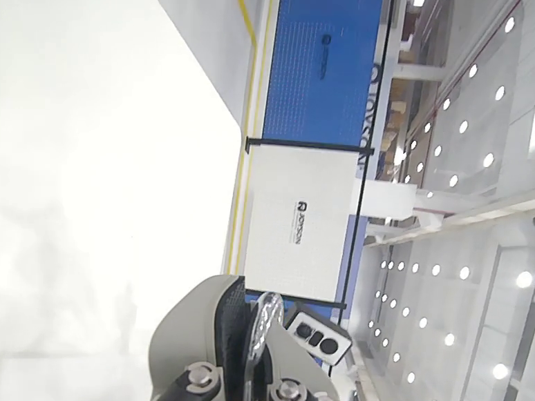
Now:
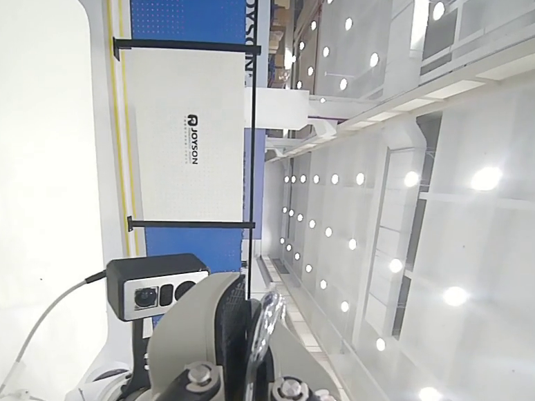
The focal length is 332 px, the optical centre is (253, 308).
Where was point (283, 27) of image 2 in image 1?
[397, 128]
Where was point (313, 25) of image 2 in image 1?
[427, 127]
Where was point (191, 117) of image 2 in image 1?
[301, 204]
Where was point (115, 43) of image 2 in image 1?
[248, 140]
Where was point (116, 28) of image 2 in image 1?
[250, 129]
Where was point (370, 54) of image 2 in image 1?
[484, 155]
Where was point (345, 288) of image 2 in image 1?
[437, 387]
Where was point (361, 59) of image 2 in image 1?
[474, 159]
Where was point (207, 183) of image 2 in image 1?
[306, 261]
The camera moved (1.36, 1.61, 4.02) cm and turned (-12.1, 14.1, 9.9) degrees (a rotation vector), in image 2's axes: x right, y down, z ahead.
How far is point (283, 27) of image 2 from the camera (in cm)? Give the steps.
Match in image 1: (397, 128)
Lens distortion: too large to triangulate
Depth: about 553.9 cm
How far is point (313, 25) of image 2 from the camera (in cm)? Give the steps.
Match in image 1: (427, 127)
Lens distortion: too large to triangulate
Depth: about 553.1 cm
